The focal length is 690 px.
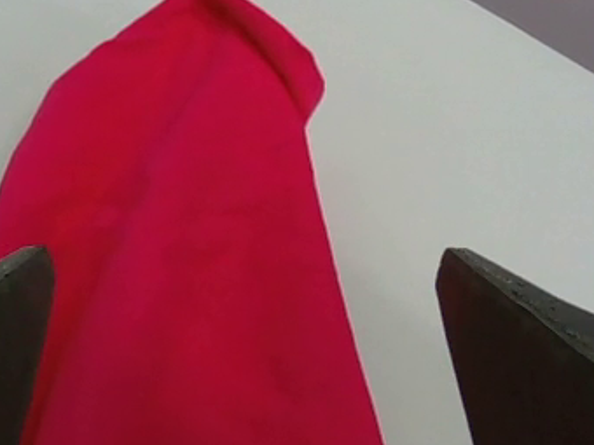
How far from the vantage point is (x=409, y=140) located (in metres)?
0.364

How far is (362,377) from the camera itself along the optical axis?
0.261 meters

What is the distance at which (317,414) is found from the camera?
0.828 feet

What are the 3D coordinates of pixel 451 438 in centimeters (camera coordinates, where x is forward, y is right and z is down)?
(28.6, 6.2, 8.8)

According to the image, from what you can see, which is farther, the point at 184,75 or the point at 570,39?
the point at 570,39

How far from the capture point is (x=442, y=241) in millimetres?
334

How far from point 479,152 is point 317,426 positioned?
184 mm

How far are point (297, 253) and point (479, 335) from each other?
0.145 metres

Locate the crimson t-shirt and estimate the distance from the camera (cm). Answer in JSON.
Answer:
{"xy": [193, 362], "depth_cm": 24.9}

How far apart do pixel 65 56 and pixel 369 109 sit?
0.165 meters

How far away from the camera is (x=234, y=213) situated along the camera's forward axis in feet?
0.884

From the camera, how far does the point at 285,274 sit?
10.54 inches

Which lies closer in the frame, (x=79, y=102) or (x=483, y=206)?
(x=79, y=102)

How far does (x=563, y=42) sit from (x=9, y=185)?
384 millimetres

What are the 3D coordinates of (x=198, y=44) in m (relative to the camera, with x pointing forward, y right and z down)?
(0.297, -0.044, -0.079)

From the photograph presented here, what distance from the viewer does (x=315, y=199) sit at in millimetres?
281

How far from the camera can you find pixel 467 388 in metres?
0.139

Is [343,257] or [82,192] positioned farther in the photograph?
[343,257]
